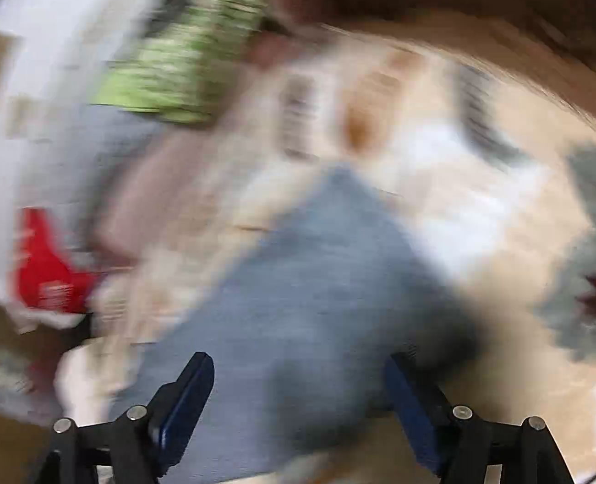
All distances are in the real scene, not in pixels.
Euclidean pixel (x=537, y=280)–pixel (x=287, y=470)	0.191 meters
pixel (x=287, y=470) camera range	0.144 meters
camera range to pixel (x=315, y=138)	0.291 meters
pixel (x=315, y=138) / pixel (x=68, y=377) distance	0.998 meters
